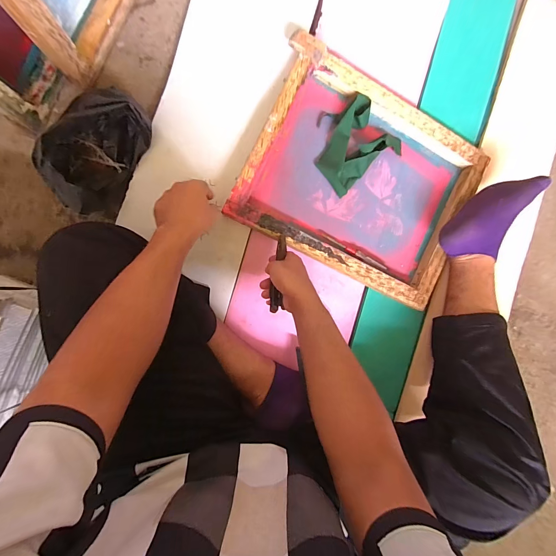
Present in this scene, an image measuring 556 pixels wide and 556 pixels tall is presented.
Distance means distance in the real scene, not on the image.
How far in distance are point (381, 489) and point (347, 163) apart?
554 mm

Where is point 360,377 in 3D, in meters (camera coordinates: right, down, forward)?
(0.111, 0.134, 0.416)

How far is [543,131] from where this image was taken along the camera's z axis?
77.2 centimetres

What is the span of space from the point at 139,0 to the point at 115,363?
0.651m

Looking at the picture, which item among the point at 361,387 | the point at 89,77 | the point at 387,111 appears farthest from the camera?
the point at 387,111

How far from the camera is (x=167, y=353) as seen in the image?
0.502 metres

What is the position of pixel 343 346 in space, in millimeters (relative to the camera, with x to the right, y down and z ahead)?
(93, 97, 439)

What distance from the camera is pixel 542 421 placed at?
724mm

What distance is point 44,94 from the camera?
0.526m

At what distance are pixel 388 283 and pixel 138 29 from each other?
68.4 centimetres

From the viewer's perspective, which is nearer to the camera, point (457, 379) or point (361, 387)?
point (361, 387)

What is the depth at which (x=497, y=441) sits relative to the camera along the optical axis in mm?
493

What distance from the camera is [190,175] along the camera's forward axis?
0.592 meters

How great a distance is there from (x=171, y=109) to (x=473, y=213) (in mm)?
618

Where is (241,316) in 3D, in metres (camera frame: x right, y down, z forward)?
(-0.074, 0.077, 0.621)

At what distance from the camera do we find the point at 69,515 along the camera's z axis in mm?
235

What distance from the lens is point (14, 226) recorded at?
555 millimetres

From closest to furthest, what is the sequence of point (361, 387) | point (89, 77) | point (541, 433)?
1. point (361, 387)
2. point (89, 77)
3. point (541, 433)

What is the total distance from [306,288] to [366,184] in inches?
12.48

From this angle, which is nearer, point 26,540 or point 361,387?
point 26,540

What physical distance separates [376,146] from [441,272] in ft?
0.976

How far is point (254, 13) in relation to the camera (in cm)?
61.1
